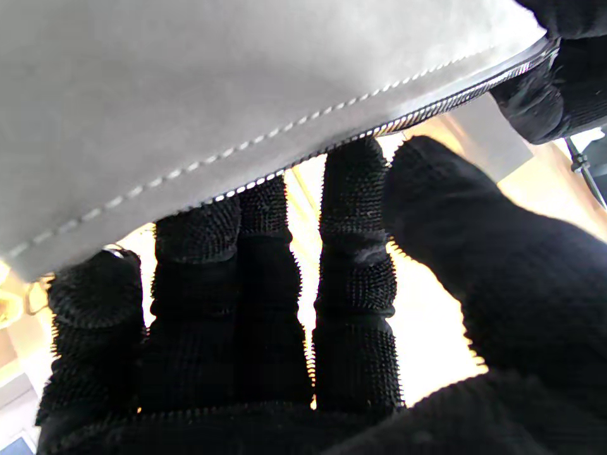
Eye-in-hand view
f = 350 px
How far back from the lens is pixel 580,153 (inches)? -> About 38.2 inches.
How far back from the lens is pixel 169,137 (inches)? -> About 2.6 inches.
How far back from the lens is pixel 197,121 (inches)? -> About 2.7 inches.
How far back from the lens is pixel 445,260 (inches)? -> About 2.7 inches.
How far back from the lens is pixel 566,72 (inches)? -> About 7.1 inches.
